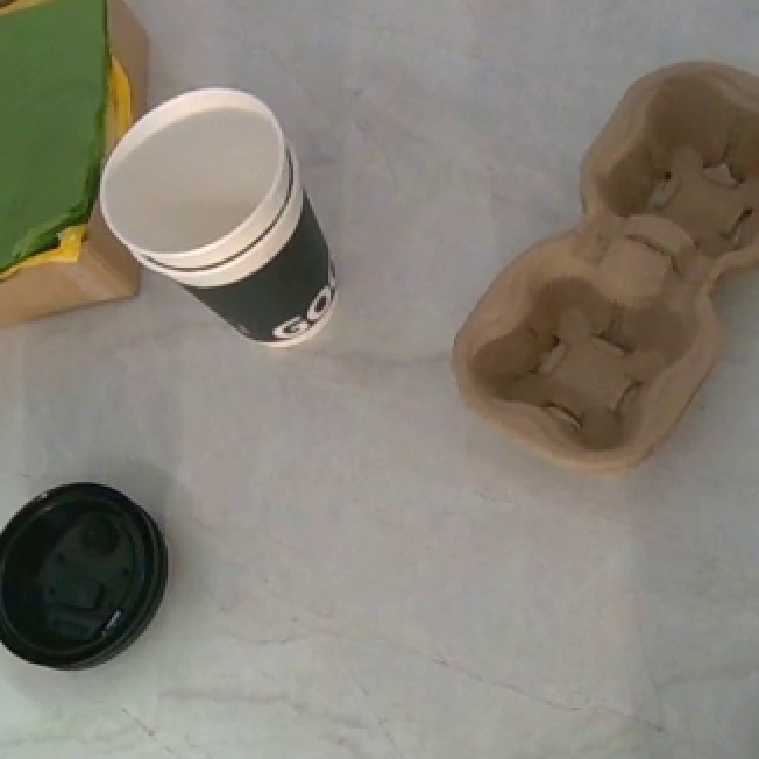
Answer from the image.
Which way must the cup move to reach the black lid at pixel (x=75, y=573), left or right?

Left.

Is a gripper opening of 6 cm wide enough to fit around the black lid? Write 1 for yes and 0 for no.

0

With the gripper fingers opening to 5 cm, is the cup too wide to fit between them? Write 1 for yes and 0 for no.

1

